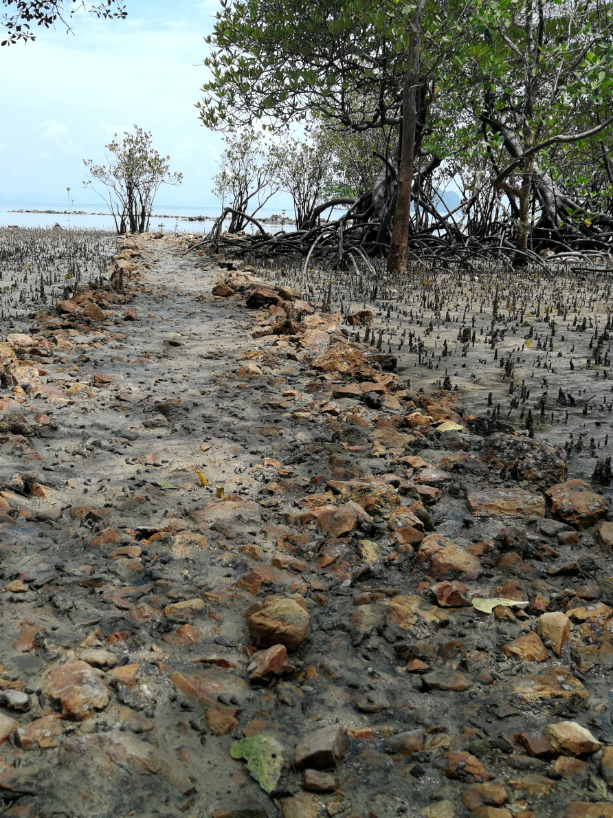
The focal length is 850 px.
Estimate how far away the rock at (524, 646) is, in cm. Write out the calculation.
Opposite edges: (502, 648), (546, 648)
Actual size ~ 8.6 cm
Apparent size = 546 - 502 = 44 px
Distance from the camera = focal length * actual size / apparent size = 850 * 8.6 / 44 = 166.1 cm
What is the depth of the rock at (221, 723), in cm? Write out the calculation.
Opposite edges: (206, 723), (238, 723)
Actual size ~ 6.0 cm
Apparent size = 238 - 206 = 32 px
Distance from the camera = focal length * actual size / apparent size = 850 * 6.0 / 32 = 159.4 cm
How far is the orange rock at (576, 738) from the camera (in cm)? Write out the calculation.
Opposite edges: (549, 742), (600, 742)
Actual size ~ 8.4 cm
Apparent size = 600 - 549 = 51 px
Distance from the camera = focal length * actual size / apparent size = 850 * 8.4 / 51 = 140.0 cm
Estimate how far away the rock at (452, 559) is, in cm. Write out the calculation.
Opposite edges: (420, 544), (476, 578)
Actual size ~ 15.7 cm
Apparent size = sqrt((476 - 420)**2 + (578 - 544)**2) = 66 px
Distance from the camera = focal length * actual size / apparent size = 850 * 15.7 / 66 = 202.2 cm
